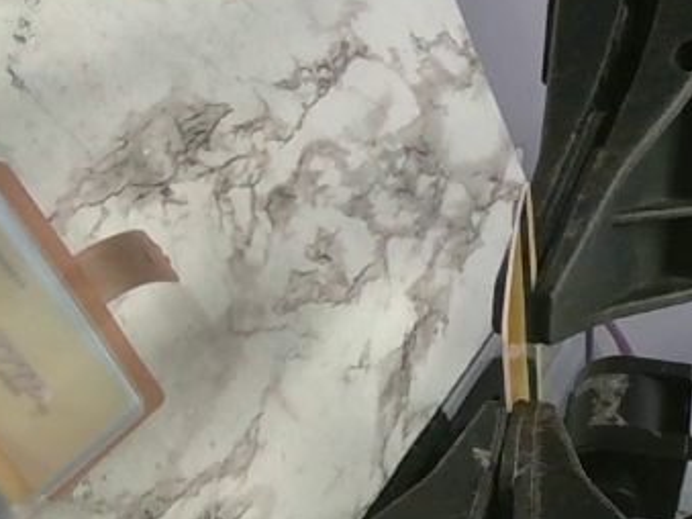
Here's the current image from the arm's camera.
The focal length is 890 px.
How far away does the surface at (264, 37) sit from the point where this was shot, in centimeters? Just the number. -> 48.8
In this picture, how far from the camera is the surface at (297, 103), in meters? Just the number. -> 0.495
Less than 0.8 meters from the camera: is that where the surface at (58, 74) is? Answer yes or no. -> Yes
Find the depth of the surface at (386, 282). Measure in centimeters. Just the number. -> 52.4
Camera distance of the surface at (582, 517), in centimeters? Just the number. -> 8.8
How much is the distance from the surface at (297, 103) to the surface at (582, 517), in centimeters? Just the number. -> 42.4
